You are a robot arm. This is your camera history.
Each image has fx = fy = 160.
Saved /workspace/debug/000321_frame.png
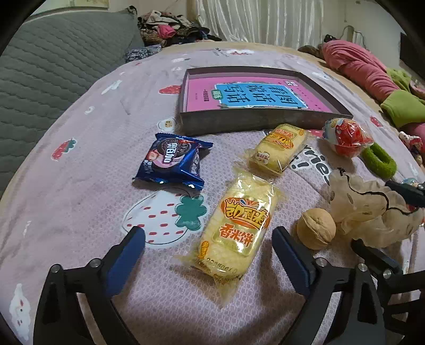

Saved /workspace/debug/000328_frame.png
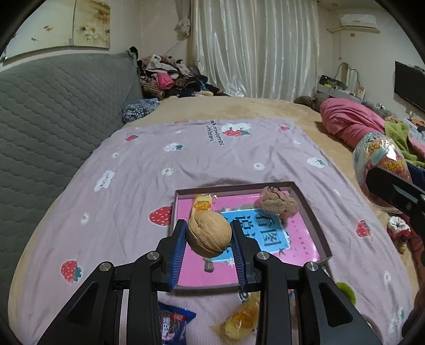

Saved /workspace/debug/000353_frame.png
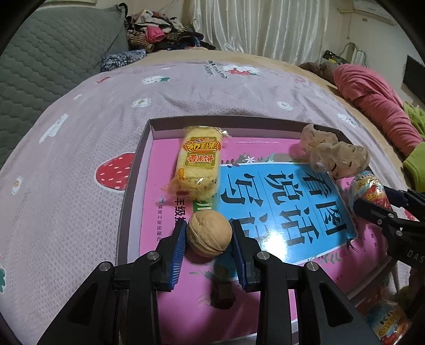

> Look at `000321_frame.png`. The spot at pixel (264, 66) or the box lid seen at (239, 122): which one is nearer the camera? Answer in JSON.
{"answer": "box lid seen at (239, 122)"}
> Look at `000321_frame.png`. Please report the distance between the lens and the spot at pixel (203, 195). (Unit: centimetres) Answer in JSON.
{"answer_cm": 14.8}
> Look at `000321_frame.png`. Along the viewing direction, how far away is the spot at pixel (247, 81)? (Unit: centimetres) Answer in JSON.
{"answer_cm": 32.7}
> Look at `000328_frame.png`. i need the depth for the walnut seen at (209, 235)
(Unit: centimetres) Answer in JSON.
{"answer_cm": 10.1}
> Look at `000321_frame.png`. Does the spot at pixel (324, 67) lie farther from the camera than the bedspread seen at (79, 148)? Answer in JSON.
{"answer": true}
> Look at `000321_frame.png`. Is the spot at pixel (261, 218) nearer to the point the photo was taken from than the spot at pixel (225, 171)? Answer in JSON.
{"answer": true}
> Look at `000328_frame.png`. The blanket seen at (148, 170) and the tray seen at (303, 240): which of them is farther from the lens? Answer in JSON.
{"answer": "blanket"}
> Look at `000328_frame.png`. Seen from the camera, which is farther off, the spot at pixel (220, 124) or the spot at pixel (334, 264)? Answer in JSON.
{"answer": "spot at pixel (220, 124)"}
